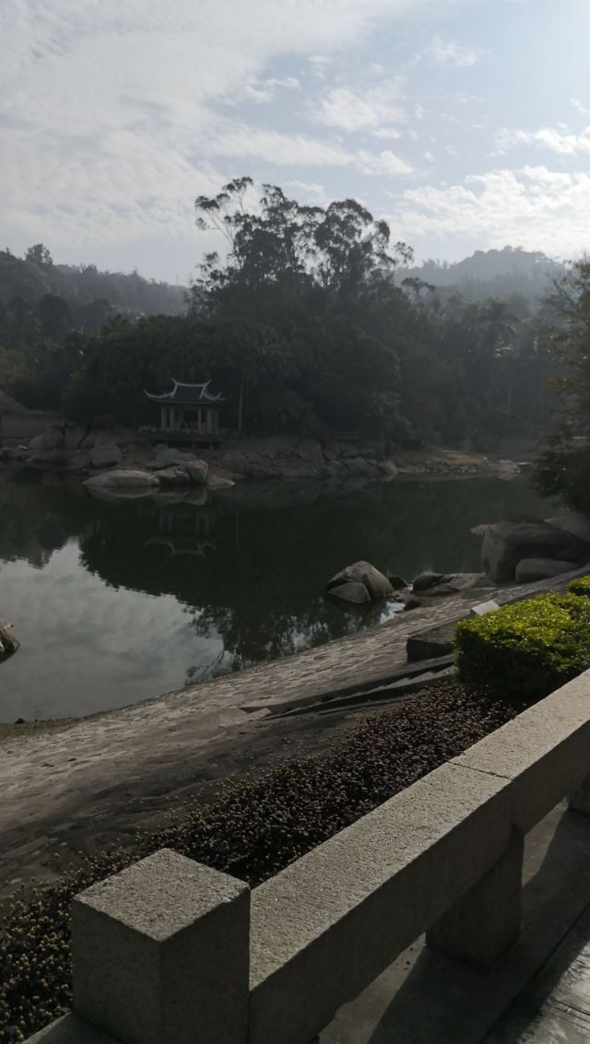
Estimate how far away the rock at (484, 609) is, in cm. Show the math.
Opposite edges: (469, 614), (498, 603)
True size ≈ 36.9 cm
Size in the image = sqrt((498 - 469)^2 + (614 - 603)^2) = 31 px
Focal length ≈ 830 px
Depth = focal length * true size / size in the image = 830 * 36.9 / 31 = 988.0 cm
